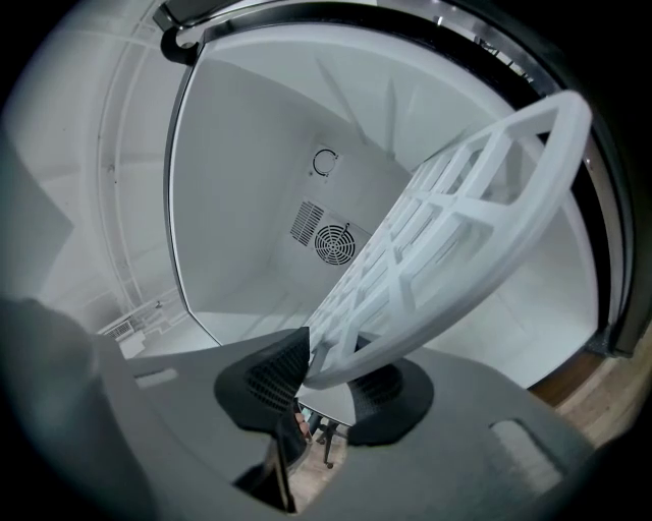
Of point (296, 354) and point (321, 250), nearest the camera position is point (296, 354).
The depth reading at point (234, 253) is 24.3 centimetres.
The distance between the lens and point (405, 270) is 7.0 centimetres.
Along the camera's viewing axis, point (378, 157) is 19.6 centimetres out.
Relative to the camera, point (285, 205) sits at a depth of 27.7 centimetres.
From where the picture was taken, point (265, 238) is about 29.5 centimetres away.
